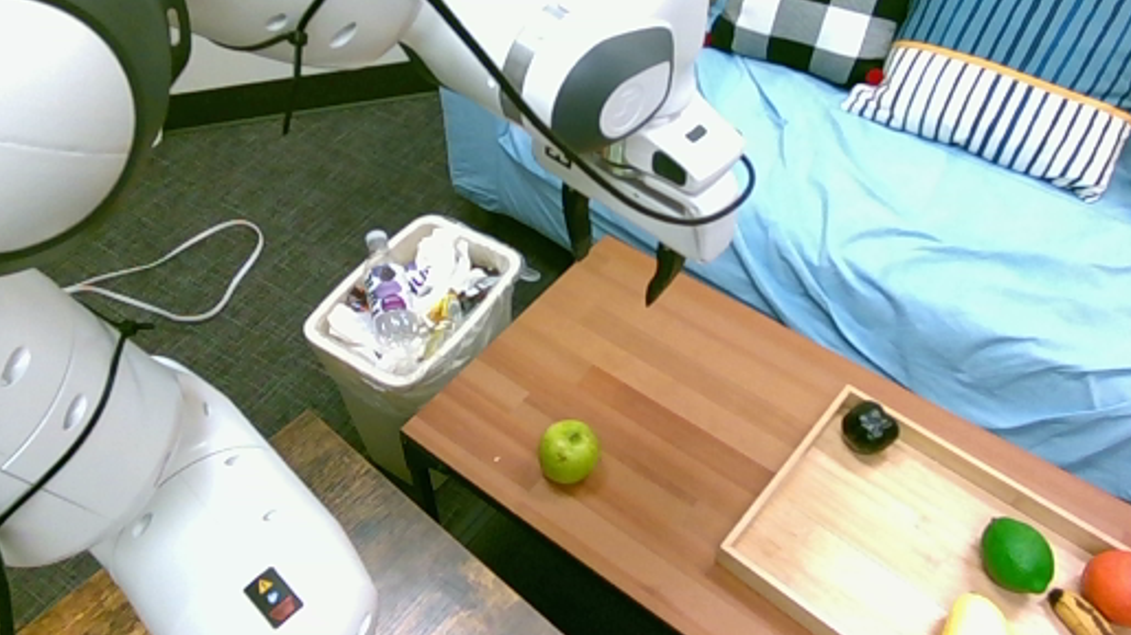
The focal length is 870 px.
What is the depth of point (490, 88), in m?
0.606
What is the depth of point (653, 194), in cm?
72.7
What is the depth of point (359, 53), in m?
0.399
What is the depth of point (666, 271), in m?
0.789
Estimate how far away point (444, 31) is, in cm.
60.2
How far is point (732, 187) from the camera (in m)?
0.699
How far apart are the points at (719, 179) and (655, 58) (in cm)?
14.7
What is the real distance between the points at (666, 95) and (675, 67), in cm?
2.1
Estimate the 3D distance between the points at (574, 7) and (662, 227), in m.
0.229
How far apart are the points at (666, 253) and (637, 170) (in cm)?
8.4
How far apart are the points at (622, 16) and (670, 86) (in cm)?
7.0
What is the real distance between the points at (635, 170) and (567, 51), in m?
0.190
